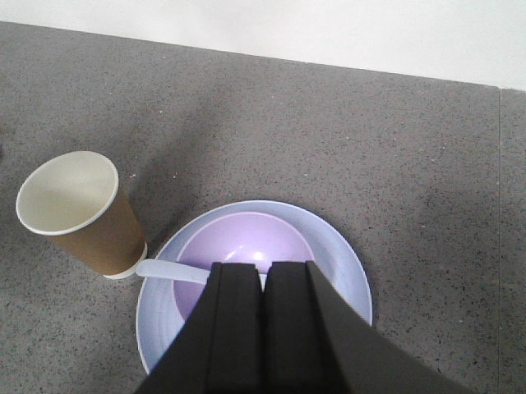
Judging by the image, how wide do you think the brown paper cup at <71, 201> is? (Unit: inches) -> 3.3 in
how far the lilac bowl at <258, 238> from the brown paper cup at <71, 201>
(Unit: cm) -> 18.7 cm
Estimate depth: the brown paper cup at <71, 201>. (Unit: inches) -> 15.8 in
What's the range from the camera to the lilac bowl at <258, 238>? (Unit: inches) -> 16.4 in
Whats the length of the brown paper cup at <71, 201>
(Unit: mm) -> 127 mm
